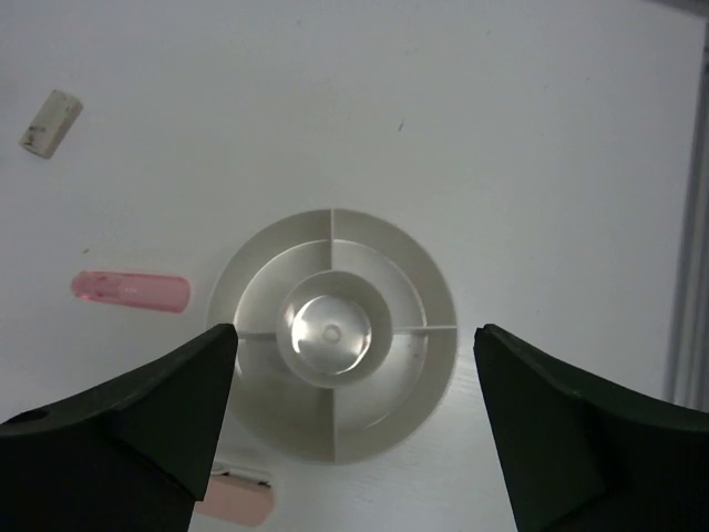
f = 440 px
[request] Which side of the beige eraser block seen at (62, 108) do I nudge, left or right, so it ends up farther from the middle of the image?
A) right
B) left
[reply] A)
[request] Would cropping away the right half of this picture keep the beige eraser block seen at (62, 108) in view?
A) yes
B) no
[reply] A)
